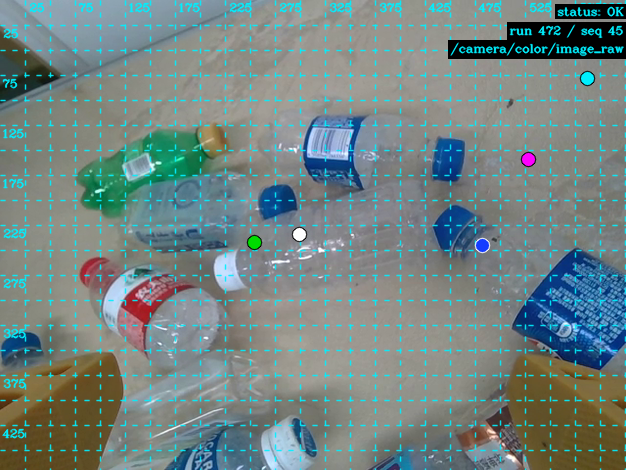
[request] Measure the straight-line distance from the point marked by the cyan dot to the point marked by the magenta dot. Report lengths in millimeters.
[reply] 78 millimetres.
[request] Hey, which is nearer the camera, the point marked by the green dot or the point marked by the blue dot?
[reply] The point marked by the blue dot.
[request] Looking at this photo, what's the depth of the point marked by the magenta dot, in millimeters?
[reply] 278 millimetres.
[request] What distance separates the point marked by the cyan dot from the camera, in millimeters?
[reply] 284 millimetres.
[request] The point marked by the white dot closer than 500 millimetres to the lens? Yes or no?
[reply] Yes.
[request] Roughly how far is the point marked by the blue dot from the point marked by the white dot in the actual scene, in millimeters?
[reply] 113 millimetres.
